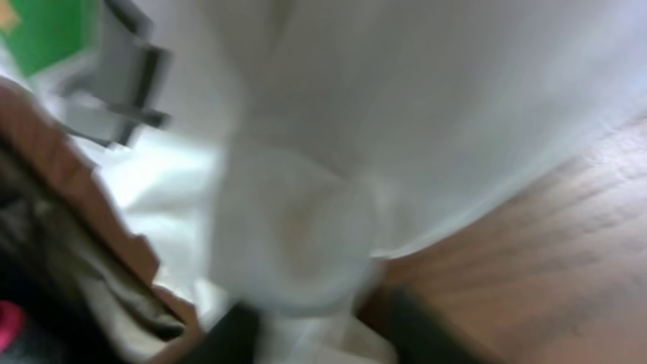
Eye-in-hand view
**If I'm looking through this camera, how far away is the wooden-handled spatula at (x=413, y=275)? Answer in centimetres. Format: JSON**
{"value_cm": null}

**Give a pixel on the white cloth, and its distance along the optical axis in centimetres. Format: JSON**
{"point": [293, 243], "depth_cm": 10.8}

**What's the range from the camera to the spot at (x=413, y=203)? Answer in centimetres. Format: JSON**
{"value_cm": 11.0}

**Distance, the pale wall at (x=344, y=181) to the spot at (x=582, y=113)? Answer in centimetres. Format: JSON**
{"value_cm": null}

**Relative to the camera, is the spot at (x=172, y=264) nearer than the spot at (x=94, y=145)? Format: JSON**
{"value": false}

